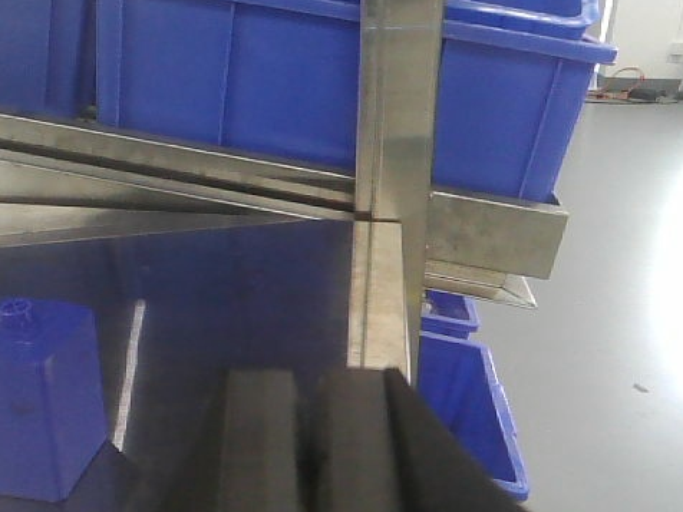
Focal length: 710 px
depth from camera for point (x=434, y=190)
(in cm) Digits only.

64.9

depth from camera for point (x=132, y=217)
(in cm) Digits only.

60.5

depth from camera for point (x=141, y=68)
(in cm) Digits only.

64.5

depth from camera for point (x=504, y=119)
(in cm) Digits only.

64.3

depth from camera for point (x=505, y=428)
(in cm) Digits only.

110.1

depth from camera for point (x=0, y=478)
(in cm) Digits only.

29.8

